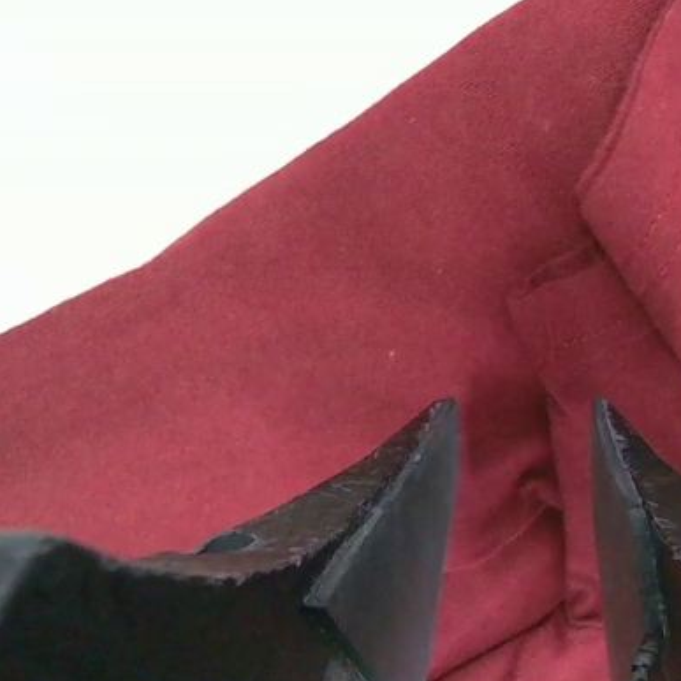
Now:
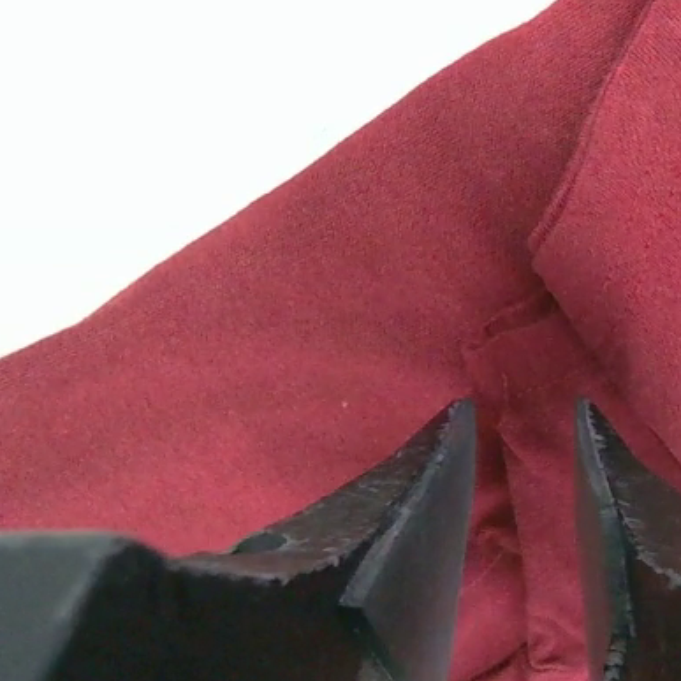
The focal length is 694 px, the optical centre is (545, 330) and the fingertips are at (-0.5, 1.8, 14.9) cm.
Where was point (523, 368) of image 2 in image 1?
[567, 319]
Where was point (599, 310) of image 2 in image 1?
[645, 254]
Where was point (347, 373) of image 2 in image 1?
[395, 323]
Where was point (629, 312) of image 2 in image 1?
[675, 257]
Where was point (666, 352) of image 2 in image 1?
out of view
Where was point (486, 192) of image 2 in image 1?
[536, 138]
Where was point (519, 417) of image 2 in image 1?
[564, 369]
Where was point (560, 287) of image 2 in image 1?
[607, 232]
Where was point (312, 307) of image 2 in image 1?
[364, 253]
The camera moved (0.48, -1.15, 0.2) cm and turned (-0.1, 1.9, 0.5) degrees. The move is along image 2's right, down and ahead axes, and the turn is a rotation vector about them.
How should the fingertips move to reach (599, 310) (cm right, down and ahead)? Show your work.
Match in image 1: (645, 254)
Lens distortion: small
Corrected for the turn = (645, 254) rotated by (0.1, -1.9, -0.5) degrees = (621, 252)
Disparity in y = 252 - 310 = -58 px
Pixels from centre = 252 - 330 = -78 px
Depth = (focal length * move down - pixels from centre * move ahead) / disparity = (694 * (-1.15) - (-78) * 0.2) / (-58) = (-798.1 - (-15.6)) / (-58) = -782.5 / (-58) = 13.5 cm
Right of the camera = (x - centre x) * depth / focal length = (599 - 545) * 13.5 / 694 = 1.1 cm
Down from the camera = (y - centre y) * depth / focal length = (310 - 330) * 13.5 / 694 = -0.4 cm
From the fingertips = (right, down, depth) - fingertips = (1.1, -0.4, 13.5) - (-0.5, 1.8, 14.9) = (1.6, -2.2, -1.4) cm
Between the fingers? no
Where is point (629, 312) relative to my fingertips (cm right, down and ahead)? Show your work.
Match in image 1: (675, 257)
Lens distortion: small
Corrected for the turn = (675, 257) rotated by (0.1, -1.9, -0.5) degrees = (651, 255)
Disparity in y = 255 - 312 = -57 px
Pixels from centre = 255 - 330 = -75 px
Depth = (focal length * move down - pixels from centre * move ahead) / disparity = (694 * (-1.15) - (-75) * 0.2) / (-57) = (-798.1 - (-15)) / (-57) = -783.1 / (-57) = 13.7 cm
Right of the camera = (x - centre x) * depth / focal length = (629 - 545) * 13.7 / 694 = 1.7 cm
Down from the camera = (y - centre y) * depth / focal length = (312 - 330) * 13.7 / 694 = -0.4 cm
From the fingertips = (right, down, depth) - fingertips = (1.7, -0.4, 13.7) - (-0.5, 1.8, 14.9) = (2.2, -2.2, -1.2) cm
Between the fingers? no
